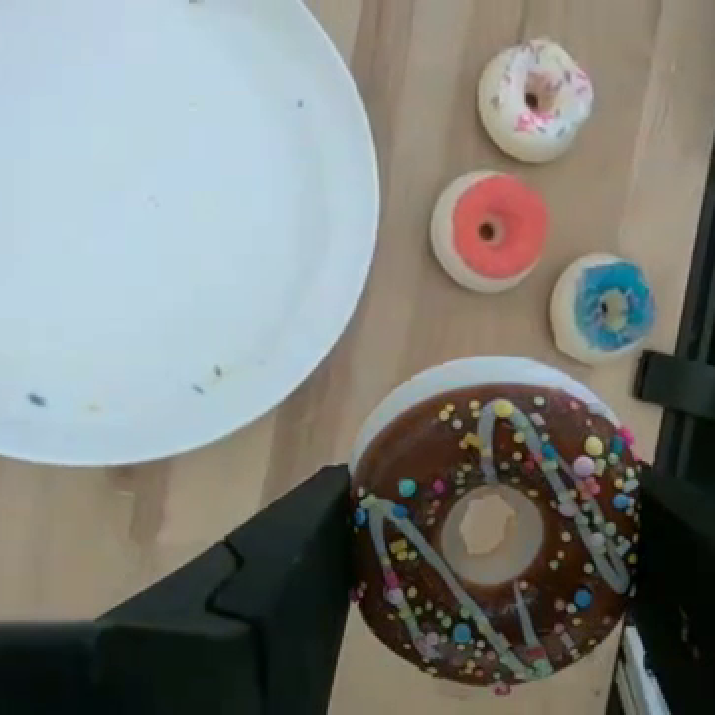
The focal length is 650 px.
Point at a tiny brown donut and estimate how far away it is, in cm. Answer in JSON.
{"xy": [497, 606], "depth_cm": 9.6}
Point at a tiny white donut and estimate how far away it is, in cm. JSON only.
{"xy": [537, 86], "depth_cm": 28.5}
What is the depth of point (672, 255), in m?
0.326
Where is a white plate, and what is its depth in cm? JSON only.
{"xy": [78, 197], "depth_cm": 22.6}
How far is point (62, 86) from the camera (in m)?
0.224
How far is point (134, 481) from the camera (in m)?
0.246
